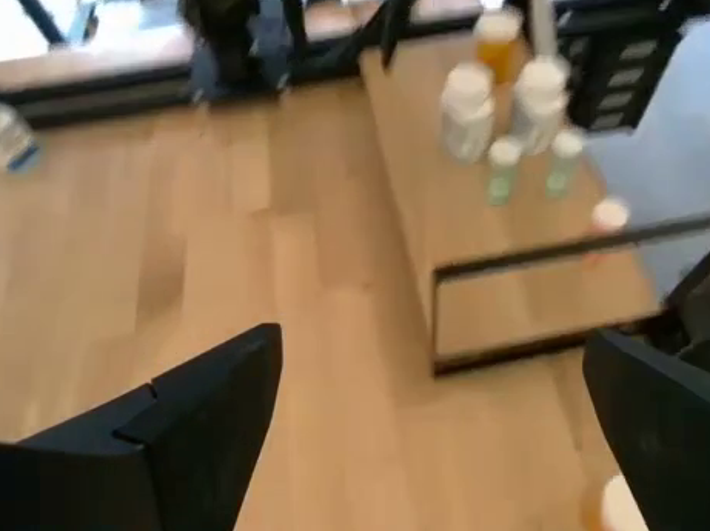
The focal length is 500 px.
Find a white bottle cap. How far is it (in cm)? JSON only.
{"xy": [499, 22], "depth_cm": 52.1}
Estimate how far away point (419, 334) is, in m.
0.465
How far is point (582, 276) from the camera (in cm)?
43.3
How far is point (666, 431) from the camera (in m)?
0.080
